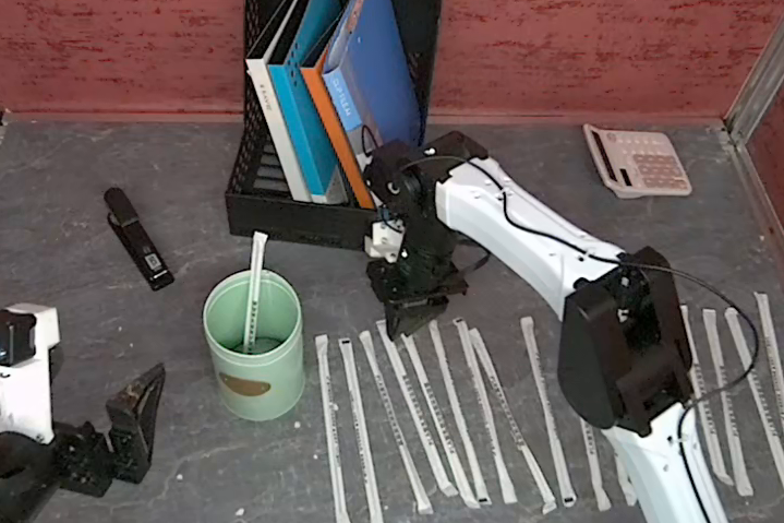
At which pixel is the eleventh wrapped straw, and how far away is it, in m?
(710, 322), 1.008 m
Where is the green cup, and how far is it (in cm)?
(258, 384), 86.6 cm
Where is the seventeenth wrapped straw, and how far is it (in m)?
(261, 240), 0.854 m
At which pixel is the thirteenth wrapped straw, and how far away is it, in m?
(413, 467), 0.889 m
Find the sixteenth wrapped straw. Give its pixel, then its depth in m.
(401, 378), 0.959 m
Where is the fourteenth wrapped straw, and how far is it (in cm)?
(358, 425), 91.8 cm
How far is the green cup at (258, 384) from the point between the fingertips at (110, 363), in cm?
25.2
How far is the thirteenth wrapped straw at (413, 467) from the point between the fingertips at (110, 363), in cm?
40.3
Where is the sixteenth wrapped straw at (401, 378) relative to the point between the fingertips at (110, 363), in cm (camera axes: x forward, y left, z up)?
31.3, -26.7, -8.5
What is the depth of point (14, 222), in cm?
111.7
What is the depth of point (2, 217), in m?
1.12
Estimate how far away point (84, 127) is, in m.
1.22
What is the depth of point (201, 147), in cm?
120.1
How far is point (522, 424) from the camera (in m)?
0.92
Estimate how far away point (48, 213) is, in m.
1.11
